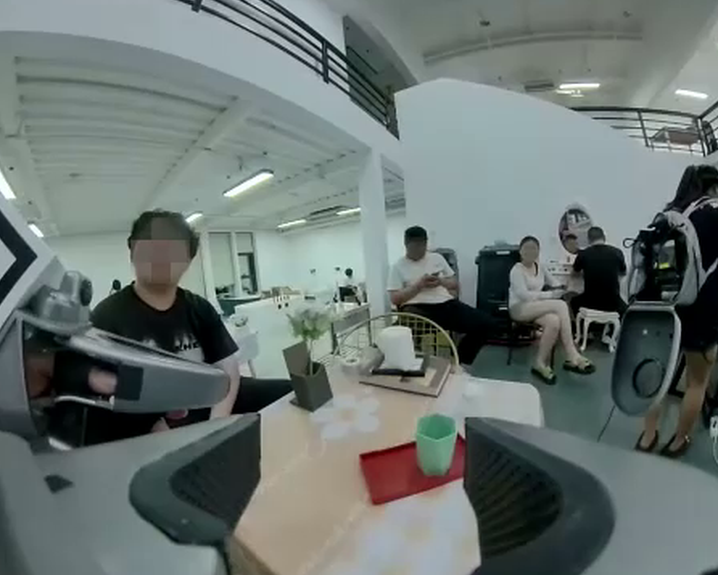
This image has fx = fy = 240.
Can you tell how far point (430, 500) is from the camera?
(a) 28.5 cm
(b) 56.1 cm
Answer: (a)
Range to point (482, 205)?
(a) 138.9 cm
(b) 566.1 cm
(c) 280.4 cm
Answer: (c)
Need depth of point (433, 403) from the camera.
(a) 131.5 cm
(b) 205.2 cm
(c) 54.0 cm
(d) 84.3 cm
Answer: (c)
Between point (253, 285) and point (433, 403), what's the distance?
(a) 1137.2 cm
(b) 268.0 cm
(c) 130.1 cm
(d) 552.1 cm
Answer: (d)
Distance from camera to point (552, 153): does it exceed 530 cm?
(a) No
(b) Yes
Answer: (a)
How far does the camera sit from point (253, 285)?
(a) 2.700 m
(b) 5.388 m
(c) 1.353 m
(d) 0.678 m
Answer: (b)
